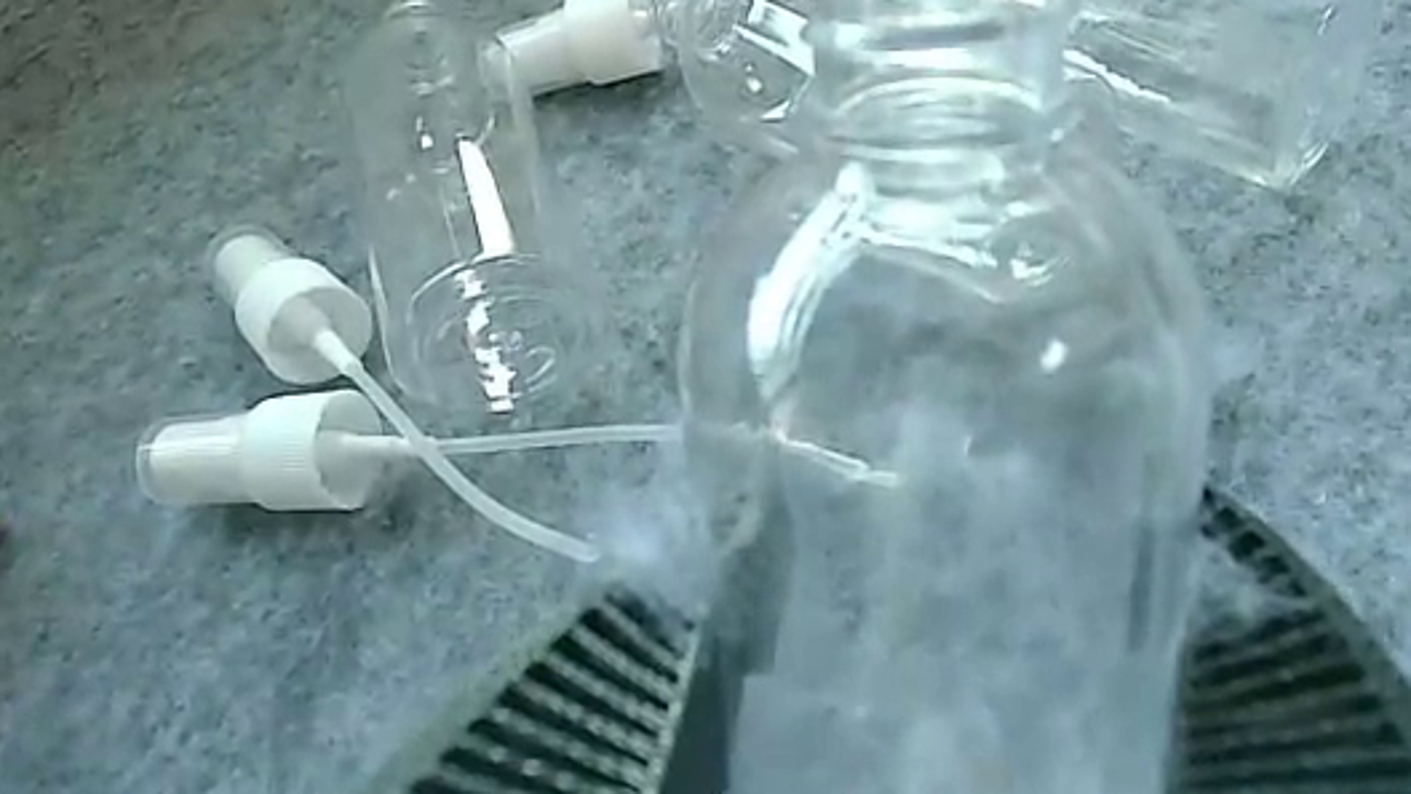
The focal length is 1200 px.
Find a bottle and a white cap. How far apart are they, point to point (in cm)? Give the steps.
Bottle: pixel (485, 303), depth ≈ 26.5 cm
White cap: pixel (599, 38), depth ≈ 28.9 cm
Offset across the image ≈ 6.7 cm
Depth offset = 28.9 − 26.5 = 2.4 cm
Total distance = √(offset across the image² + depth offset²) = √(6.7² + 2.4²) = 7.1 cm
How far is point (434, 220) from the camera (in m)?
0.28
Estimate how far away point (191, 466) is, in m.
0.23
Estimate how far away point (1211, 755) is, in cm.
9.6
